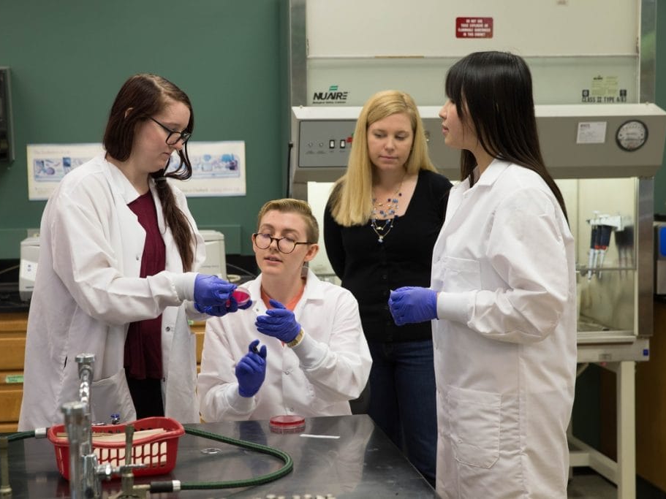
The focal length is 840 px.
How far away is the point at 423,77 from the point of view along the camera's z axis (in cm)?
318

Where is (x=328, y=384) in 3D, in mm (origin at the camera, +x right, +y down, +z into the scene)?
(-10, 312, 1932)

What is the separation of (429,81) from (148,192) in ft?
4.71

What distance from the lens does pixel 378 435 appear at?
5.40 feet

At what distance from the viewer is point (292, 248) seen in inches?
84.1

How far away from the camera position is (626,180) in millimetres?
3328

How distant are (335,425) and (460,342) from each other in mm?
320

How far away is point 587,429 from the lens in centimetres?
406

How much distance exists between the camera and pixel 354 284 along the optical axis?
8.28ft

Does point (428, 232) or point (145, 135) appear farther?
point (428, 232)

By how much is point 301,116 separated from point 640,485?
2198mm

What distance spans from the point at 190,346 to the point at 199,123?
2.04 metres

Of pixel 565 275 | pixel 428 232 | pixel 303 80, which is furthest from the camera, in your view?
pixel 303 80

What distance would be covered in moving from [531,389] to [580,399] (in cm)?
251

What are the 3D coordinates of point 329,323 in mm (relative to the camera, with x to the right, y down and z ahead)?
(-9, 187, 2117)

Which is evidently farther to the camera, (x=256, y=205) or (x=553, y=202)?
(x=256, y=205)

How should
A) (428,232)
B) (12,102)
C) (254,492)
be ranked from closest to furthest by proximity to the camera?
(254,492) → (428,232) → (12,102)

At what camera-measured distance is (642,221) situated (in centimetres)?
327

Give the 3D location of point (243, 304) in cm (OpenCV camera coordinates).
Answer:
(-21, 13, 193)

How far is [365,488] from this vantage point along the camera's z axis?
1361 millimetres

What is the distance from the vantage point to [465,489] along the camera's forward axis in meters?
1.76

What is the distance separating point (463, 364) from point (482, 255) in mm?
237

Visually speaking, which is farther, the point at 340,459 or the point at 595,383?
the point at 595,383
